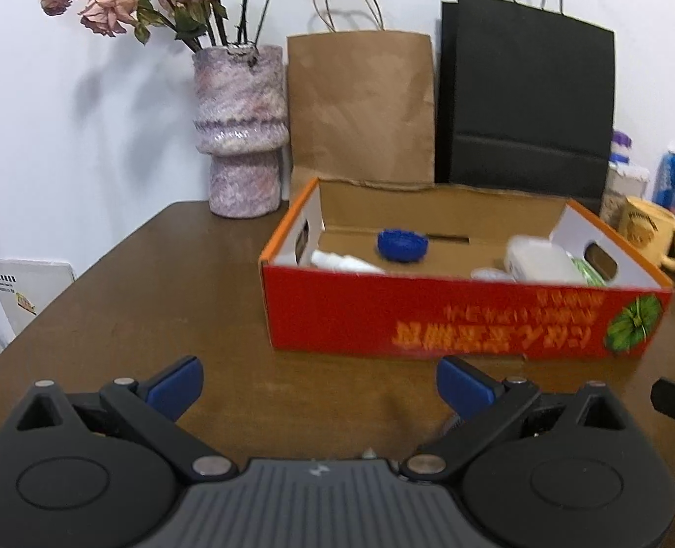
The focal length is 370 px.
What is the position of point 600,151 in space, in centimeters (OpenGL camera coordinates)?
(38.3, 17.4, -40.9)

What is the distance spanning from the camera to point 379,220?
444 mm

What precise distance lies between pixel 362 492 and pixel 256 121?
46.2 cm

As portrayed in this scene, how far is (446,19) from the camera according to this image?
41.3cm

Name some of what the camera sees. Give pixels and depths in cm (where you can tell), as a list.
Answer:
- white bottle [343, 261]
- white container [539, 260]: 30.7 cm
- brown paper bag [362, 108]: 46.7 cm
- red cardboard box [461, 319]: 23.2 cm
- blue cap [402, 244]: 37.9 cm

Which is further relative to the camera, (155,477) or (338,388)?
(338,388)

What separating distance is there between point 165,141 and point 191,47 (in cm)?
21.6

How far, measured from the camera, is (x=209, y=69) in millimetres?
396

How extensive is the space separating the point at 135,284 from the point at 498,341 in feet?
1.123

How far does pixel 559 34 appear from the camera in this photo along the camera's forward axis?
1.143 ft

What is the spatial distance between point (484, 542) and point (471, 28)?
50.2 cm

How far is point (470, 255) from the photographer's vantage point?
0.410 meters

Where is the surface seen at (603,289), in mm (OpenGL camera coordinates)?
(188, -12, -208)

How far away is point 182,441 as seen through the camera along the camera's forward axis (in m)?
0.066

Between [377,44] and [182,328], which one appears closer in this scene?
[182,328]

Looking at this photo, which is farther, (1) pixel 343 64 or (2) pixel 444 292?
(1) pixel 343 64

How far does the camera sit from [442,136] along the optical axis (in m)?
0.484

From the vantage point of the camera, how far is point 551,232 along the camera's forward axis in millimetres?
424
